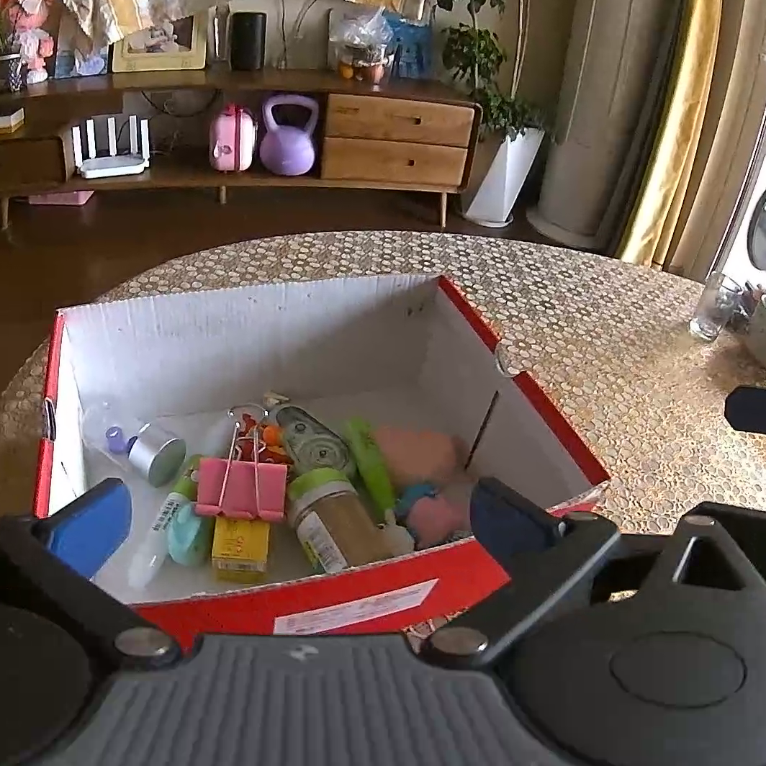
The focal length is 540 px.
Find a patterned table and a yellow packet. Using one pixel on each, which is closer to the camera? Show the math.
Patterned table: pixel (668, 451), depth ~ 40.2 cm
Yellow packet: pixel (240, 545), depth ~ 28.6 cm
Depths: 28.6 < 40.2
Closer to the camera: yellow packet
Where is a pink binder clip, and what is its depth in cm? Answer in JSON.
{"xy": [241, 489], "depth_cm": 29.8}
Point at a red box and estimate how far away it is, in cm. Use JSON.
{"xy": [358, 595], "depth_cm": 22.0}
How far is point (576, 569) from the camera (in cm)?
7.5
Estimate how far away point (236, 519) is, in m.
0.298
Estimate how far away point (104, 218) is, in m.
1.731
